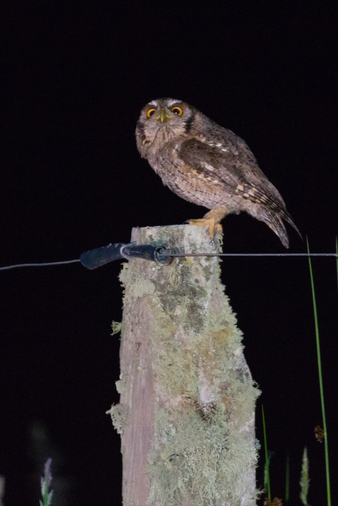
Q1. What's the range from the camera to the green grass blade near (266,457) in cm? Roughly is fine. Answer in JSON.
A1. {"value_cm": 80}

